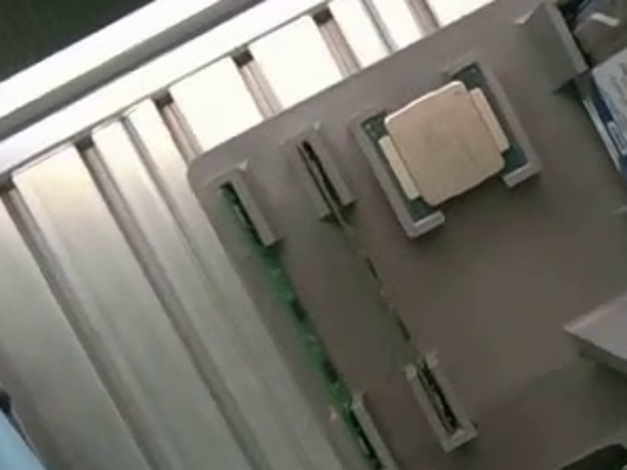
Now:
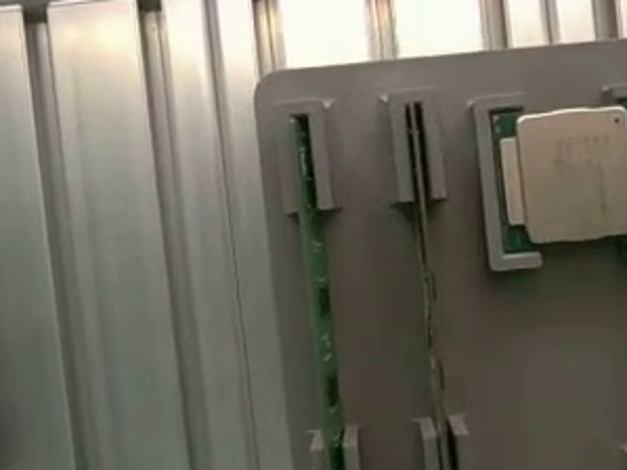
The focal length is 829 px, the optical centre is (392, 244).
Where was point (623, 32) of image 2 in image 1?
[441, 21]
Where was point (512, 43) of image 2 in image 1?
[362, 63]
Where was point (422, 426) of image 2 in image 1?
[406, 372]
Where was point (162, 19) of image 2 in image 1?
[99, 151]
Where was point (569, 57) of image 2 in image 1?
[405, 59]
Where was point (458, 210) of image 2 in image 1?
[368, 205]
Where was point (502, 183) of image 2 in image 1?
[392, 172]
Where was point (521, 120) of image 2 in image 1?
[387, 121]
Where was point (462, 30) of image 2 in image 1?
[322, 68]
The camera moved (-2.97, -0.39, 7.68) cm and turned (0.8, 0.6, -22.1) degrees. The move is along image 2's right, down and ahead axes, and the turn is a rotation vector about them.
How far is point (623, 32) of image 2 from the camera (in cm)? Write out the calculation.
In image 1: (441, 21)
Lens distortion: small
Corrected for the turn = (441, 21) rotated by (-0.8, -0.6, 22.1) degrees = (510, 66)
Parallax in x = 510 - 623 = -113 px
Pixels from centre = 510 - 392 = 118 px
Depth = (focal length * move right - pixels from centre * move ahead) / parallax = (829 * (-2.97) - 118 * 7.68) / (-113) = (-2462.13 - 906.24) / (-113) = -3368.37 / (-113) = 29.8 cm
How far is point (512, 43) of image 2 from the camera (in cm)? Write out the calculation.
In image 1: (362, 63)
Lens distortion: small
Corrected for the turn = (362, 63) rotated by (-0.8, -0.6, 22.1) degrees = (422, 75)
Parallax in x = 422 - 512 = -90 px
Pixels from centre = 422 - 392 = 30 px
Depth = (focal length * move right - pixels from centre * move ahead) / parallax = (829 * (-2.97) - 30 * 7.68) / (-90) = (-2462.13 - 230.4) / (-90) = -2692.53 / (-90) = 29.9 cm
